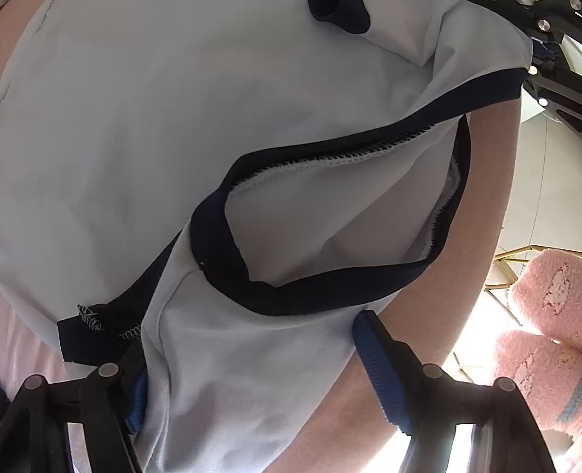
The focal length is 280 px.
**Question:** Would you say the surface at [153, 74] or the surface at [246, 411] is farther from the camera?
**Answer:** surface at [153, 74]

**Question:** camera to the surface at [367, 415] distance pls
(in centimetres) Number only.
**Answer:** 11.1

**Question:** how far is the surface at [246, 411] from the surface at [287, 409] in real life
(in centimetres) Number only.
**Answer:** 1.8

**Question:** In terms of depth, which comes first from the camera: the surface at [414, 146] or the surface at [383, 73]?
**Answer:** surface at [414, 146]

